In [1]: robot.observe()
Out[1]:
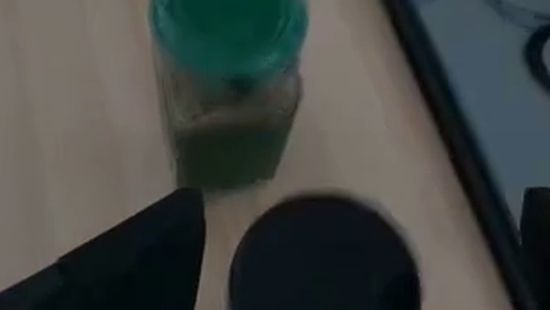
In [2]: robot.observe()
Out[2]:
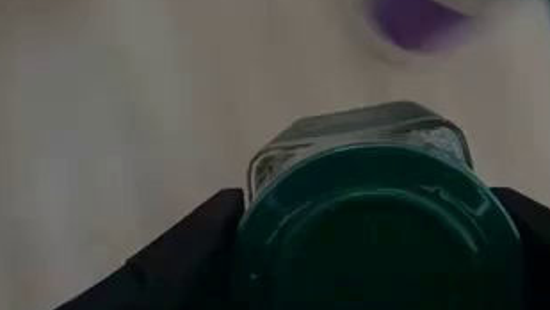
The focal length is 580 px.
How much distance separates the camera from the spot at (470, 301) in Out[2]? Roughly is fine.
About 8 centimetres
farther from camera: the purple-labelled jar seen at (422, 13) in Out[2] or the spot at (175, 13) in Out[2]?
The spot at (175, 13) in Out[2]
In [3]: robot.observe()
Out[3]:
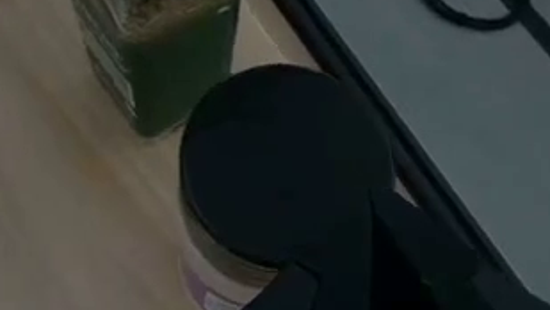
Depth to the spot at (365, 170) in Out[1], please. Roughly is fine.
About 26 centimetres
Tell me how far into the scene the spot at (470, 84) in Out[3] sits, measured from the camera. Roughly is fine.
About 138 centimetres
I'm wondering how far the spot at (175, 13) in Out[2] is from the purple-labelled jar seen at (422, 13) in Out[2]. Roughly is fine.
About 10 centimetres
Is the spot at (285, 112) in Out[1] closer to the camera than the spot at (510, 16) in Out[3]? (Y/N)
Y
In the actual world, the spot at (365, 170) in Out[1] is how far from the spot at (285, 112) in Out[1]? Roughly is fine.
About 9 centimetres
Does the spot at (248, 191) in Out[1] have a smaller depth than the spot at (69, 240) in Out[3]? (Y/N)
N
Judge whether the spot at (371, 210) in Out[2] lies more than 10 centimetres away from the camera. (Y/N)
N
